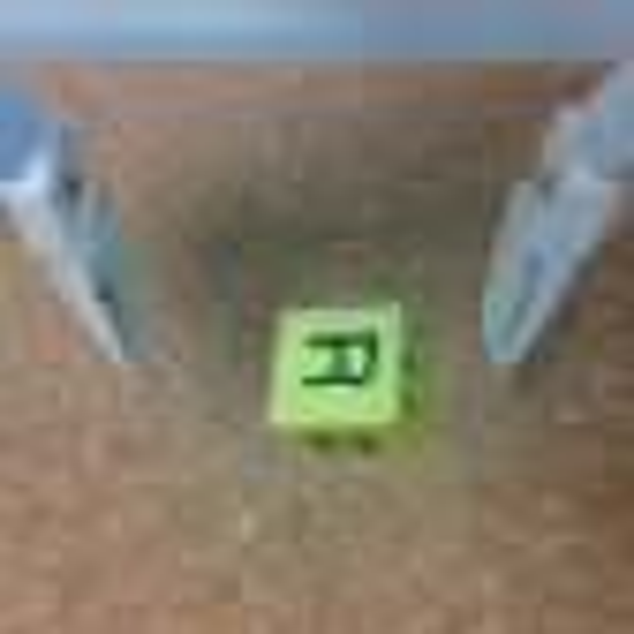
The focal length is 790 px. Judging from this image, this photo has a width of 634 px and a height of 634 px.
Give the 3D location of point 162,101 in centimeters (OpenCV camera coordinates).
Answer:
(-6.4, -8.6, 31.6)

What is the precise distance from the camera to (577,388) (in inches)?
8.69

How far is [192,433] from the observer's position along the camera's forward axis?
0.250 m

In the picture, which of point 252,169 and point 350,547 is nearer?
point 350,547

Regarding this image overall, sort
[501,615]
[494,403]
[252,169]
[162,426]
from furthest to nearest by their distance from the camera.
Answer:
[252,169]
[162,426]
[494,403]
[501,615]

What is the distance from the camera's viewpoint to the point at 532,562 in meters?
0.205

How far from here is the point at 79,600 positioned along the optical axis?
23.7 centimetres

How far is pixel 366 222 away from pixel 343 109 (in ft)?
0.164

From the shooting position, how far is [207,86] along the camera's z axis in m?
0.313

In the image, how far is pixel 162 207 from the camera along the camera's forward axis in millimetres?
294

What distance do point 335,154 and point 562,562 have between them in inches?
6.03

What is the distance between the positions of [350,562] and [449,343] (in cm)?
6.9

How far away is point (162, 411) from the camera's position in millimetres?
257

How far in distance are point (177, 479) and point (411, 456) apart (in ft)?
0.240

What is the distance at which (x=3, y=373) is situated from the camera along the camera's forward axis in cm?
28.3

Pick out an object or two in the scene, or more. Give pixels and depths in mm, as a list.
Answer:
- cork table (169,532): 238 mm

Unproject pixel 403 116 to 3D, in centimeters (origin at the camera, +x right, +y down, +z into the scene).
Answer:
(2.8, -7.0, 27.8)

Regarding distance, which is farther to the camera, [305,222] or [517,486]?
[305,222]
